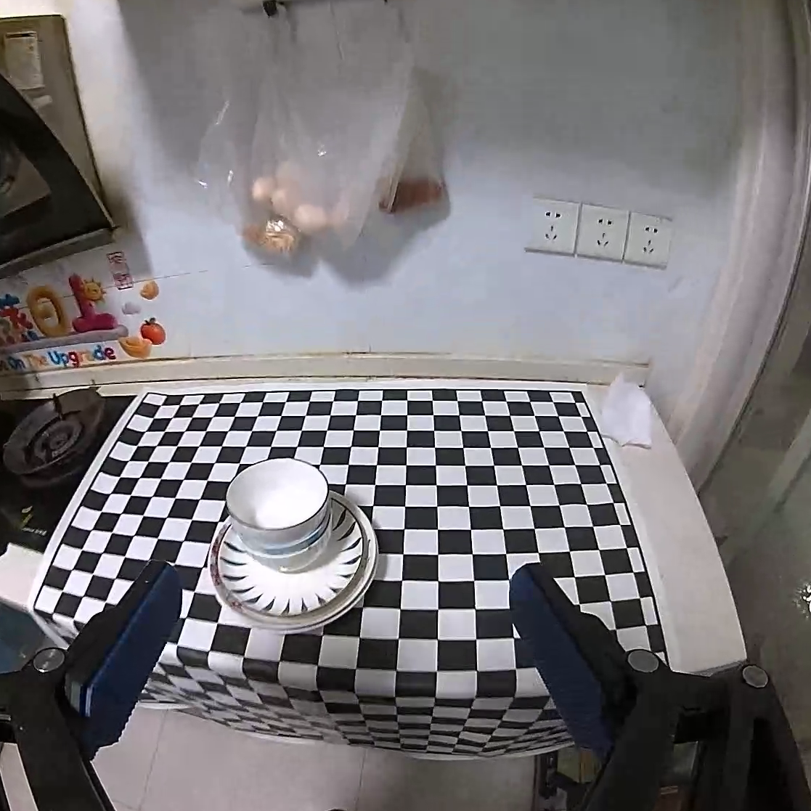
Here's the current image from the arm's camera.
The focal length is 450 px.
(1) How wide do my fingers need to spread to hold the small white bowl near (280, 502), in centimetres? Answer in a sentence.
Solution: The physical width of the small white bowl near (280, 502) comes out to 10.3 centimetres.
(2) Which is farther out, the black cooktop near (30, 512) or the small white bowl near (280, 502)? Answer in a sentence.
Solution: As for the black cooktop near (30, 512) and the small white bowl near (280, 502), the farther away is the black cooktop.
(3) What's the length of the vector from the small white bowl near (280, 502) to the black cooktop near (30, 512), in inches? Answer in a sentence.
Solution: Measured point to point, the small white bowl near (280, 502) and the black cooktop near (30, 512) are 20.5 inches apart.
